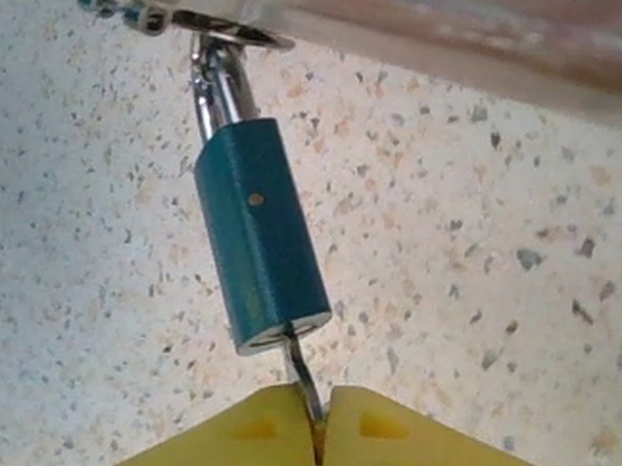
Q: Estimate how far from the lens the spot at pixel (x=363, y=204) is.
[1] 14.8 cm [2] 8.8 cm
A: [1]
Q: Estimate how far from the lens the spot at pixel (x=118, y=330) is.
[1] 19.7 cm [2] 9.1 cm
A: [1]
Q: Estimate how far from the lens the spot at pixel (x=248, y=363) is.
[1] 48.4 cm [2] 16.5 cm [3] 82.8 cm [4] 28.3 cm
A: [2]
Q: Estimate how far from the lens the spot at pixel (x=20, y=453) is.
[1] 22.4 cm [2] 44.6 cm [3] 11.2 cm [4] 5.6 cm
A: [1]
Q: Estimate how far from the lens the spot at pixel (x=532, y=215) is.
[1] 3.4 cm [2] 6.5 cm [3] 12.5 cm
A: [3]
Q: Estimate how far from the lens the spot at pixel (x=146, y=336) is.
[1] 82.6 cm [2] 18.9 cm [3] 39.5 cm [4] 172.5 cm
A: [2]
